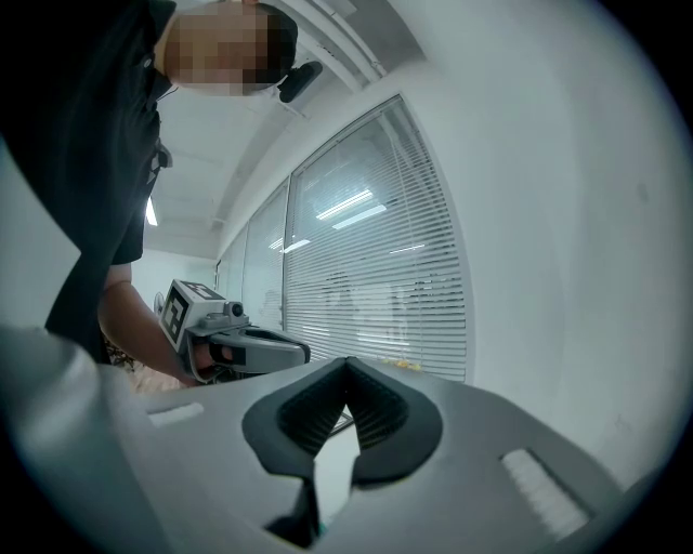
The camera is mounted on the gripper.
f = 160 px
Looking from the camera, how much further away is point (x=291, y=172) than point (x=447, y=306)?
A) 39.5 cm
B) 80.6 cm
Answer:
B)
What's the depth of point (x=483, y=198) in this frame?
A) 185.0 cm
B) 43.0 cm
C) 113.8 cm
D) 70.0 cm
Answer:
B)
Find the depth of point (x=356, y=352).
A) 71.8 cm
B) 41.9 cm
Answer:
A)
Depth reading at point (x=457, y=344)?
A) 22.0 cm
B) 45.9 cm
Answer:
B)
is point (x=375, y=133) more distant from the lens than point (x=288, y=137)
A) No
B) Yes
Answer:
A)
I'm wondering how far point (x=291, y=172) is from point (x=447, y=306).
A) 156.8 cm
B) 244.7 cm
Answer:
A)
